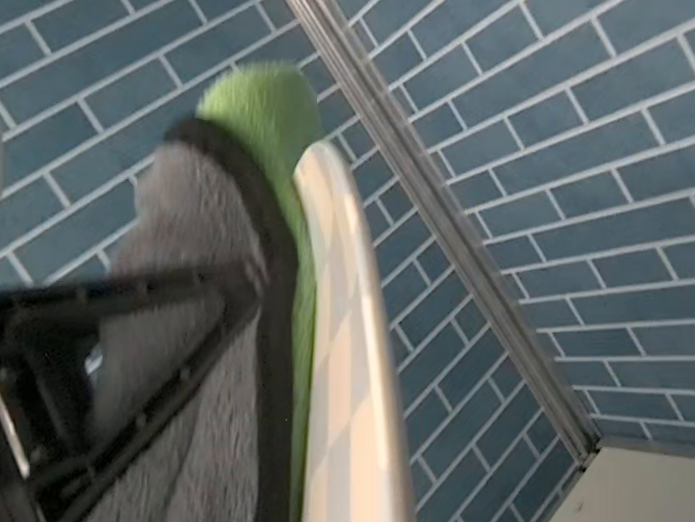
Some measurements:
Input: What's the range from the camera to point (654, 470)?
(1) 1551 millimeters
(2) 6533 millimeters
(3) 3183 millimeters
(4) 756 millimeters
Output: 4
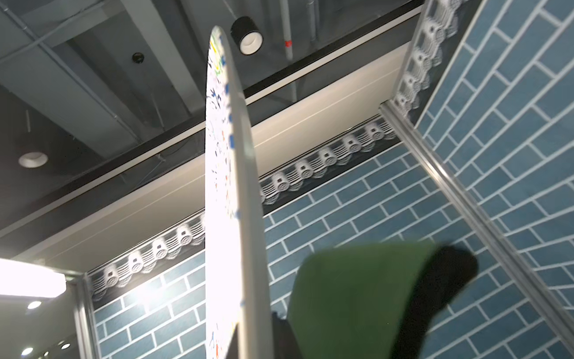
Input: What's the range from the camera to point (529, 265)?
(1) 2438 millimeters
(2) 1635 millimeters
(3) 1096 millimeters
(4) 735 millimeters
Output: 4
